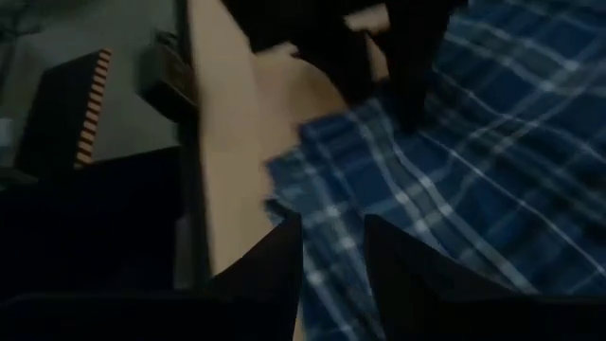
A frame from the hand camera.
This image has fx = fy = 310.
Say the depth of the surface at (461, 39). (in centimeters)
20.0 centimetres.

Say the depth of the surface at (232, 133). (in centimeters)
27.2 centimetres.

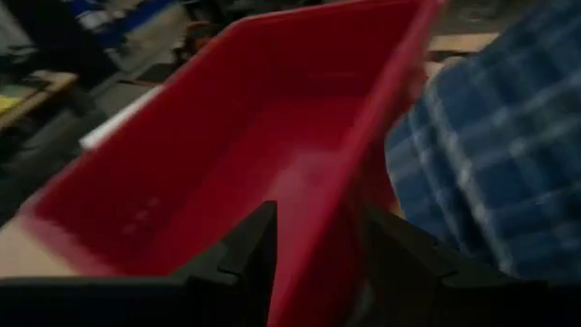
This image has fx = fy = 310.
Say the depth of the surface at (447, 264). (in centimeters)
6.3 centimetres.

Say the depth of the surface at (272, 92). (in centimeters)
43.1 centimetres.

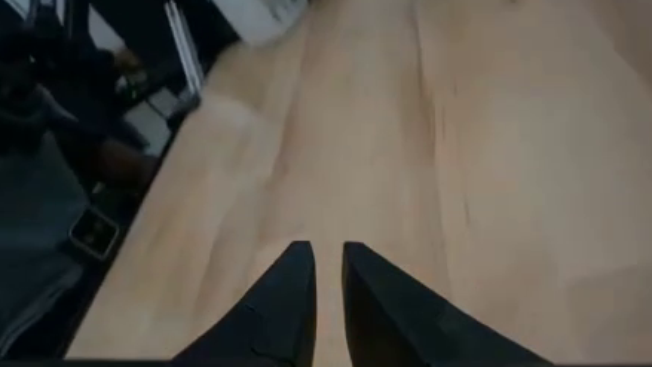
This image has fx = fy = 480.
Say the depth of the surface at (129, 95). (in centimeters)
87.1 centimetres.

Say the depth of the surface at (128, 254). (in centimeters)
45.9 centimetres.

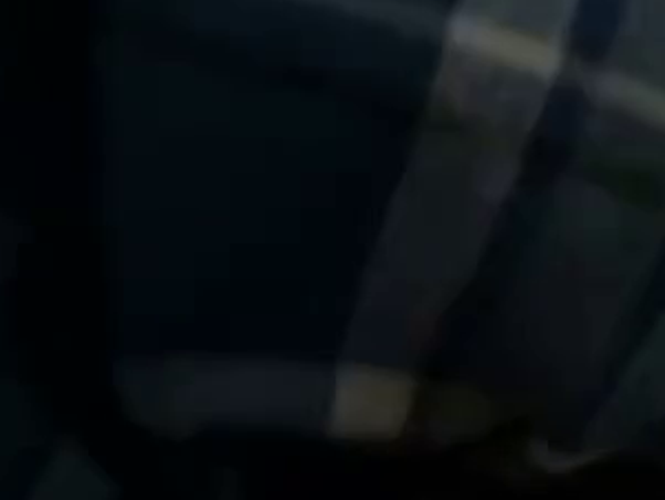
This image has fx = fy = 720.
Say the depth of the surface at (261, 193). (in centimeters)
6.4 centimetres.

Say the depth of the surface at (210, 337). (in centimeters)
6.9 centimetres.

